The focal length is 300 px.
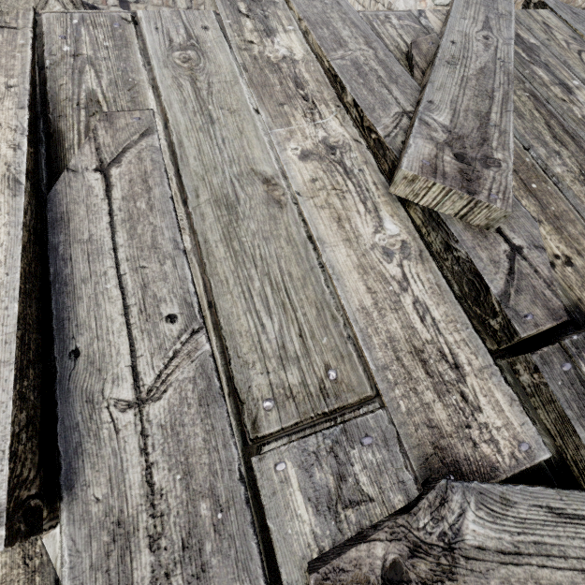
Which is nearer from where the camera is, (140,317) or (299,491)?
(299,491)

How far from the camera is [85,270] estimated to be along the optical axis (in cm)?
129

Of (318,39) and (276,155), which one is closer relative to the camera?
(276,155)

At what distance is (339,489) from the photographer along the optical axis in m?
1.08

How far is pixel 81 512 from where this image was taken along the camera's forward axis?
0.95 m

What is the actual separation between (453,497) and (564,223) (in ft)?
5.90

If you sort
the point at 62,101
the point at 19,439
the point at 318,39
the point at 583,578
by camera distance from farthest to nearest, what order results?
1. the point at 318,39
2. the point at 62,101
3. the point at 583,578
4. the point at 19,439

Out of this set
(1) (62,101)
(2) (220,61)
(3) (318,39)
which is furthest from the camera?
(3) (318,39)

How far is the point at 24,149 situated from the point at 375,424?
1980mm

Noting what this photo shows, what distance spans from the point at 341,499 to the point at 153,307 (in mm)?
1022

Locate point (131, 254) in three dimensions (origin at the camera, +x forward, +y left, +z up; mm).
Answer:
(1346, 722, 173)

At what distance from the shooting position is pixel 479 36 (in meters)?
2.36

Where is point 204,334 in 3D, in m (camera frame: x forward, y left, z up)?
(1.23, 0.36, -0.17)

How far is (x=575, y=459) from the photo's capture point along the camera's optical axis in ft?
3.95

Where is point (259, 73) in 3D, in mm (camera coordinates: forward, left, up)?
(2030, 223, 1494)

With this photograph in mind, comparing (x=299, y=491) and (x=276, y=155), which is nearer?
(x=299, y=491)

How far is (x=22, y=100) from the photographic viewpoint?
155cm

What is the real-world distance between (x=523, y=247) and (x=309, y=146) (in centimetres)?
128

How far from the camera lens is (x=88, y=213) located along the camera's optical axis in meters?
1.40

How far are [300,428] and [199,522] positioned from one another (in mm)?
443

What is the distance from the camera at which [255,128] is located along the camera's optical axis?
1823mm

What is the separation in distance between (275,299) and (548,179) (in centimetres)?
208

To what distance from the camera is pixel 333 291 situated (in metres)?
1.44
